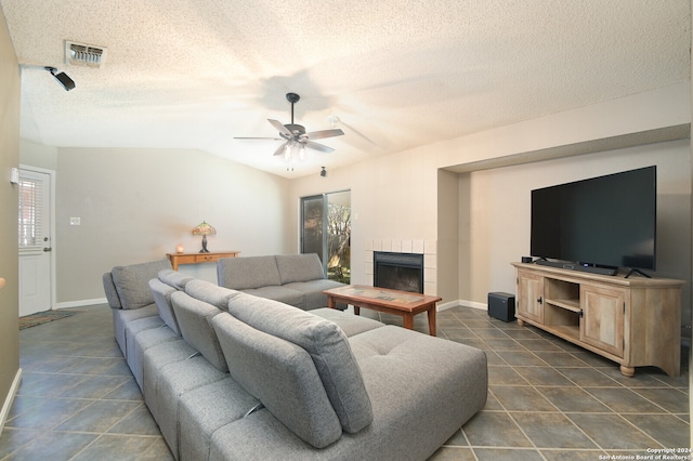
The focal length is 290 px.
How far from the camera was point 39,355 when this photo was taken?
273 cm

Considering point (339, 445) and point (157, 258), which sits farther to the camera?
point (157, 258)

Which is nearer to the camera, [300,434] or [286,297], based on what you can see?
[300,434]

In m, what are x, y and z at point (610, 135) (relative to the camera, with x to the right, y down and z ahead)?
(2.55, -0.92, 2.84)

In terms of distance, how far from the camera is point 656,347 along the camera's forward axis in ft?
7.56

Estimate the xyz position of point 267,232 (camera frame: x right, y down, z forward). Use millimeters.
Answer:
(-1777, 37, 6652)

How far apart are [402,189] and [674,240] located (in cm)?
308

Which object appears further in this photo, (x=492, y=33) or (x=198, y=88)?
(x=198, y=88)

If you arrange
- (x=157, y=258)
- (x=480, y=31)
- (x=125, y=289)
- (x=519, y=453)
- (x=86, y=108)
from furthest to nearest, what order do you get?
(x=157, y=258), (x=86, y=108), (x=125, y=289), (x=480, y=31), (x=519, y=453)

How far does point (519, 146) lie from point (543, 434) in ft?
9.63

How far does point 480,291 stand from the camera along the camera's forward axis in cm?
446

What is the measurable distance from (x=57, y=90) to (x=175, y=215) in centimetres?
283

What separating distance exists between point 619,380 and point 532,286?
1.20m

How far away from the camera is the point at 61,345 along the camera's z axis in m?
2.97

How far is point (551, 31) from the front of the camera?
2.04 meters

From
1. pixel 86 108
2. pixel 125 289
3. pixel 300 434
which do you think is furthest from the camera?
pixel 86 108

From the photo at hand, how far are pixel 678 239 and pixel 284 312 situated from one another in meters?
3.92

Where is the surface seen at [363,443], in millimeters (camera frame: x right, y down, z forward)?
(63, 801, 1106)

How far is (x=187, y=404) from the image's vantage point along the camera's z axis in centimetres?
130

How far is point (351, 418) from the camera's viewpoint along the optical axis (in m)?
1.09

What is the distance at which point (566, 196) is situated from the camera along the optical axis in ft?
10.4

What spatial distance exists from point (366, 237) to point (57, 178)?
490 centimetres

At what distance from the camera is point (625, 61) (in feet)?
7.50
